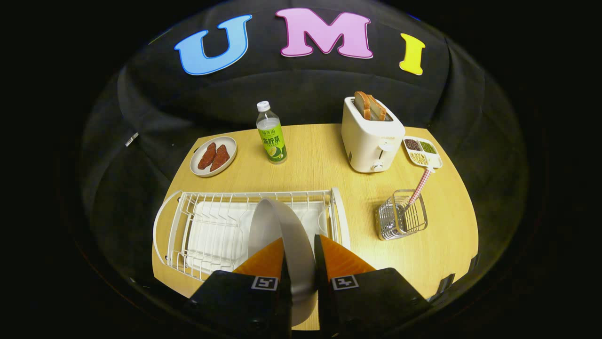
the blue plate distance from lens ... no blue plate in view
camera depth of pixel (392, 152) ... 0.340 metres
dish rack pixel ... (188, 221)
grey plate position in the image ... (287, 231)
